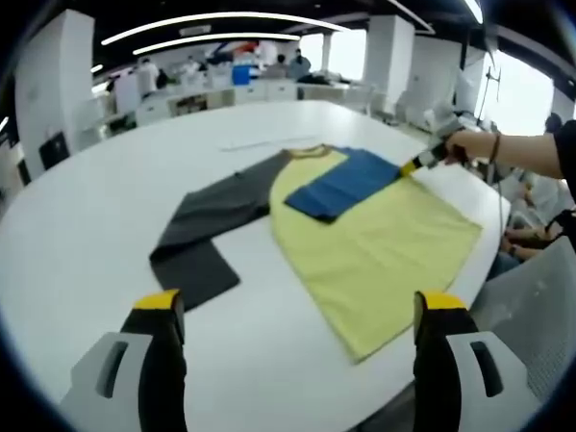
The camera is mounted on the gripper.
Distance from camera to the spot at pixel (199, 240): does it exceed 0.6 m?
[A] Yes
[B] No
-> B
Taking the spot at pixel (411, 241) as the reference, how far behind it is the spot at pixel (268, 172) in depth?
[A] 0.132 m
[B] 0.070 m
[C] 0.037 m
[D] 0.249 m
-> A
Give me the depth of the spot at pixel (291, 197).
[A] 0.336 m
[B] 0.643 m
[C] 0.176 m
-> A
Now find how far the spot at pixel (324, 39) is from the spot at pixel (411, 241).
[A] 0.650 m
[B] 3.036 m
[C] 6.559 m
[D] 1.405 m
-> C
